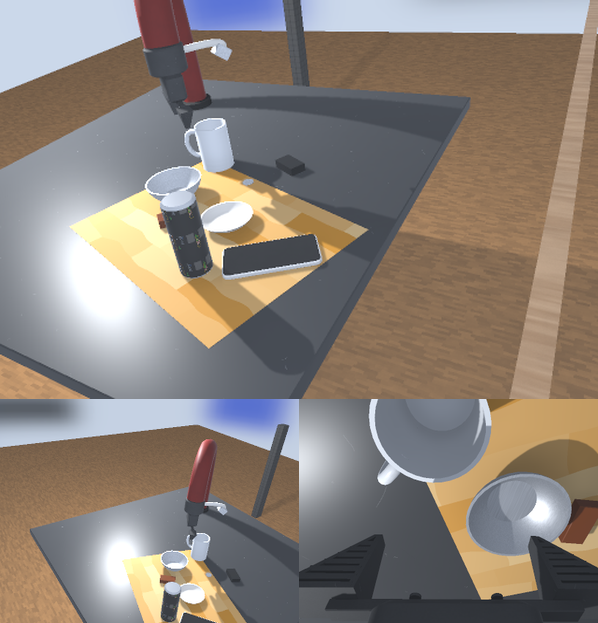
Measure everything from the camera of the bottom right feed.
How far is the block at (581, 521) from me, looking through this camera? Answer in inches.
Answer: about 10.7 inches
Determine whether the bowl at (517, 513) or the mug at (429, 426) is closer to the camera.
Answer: the mug
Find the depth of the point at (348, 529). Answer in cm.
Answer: about 31.2 centimeters
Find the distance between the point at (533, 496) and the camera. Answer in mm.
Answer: about 268 millimeters
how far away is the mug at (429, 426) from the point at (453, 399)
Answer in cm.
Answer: about 3.3 centimeters
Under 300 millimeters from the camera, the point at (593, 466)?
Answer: yes
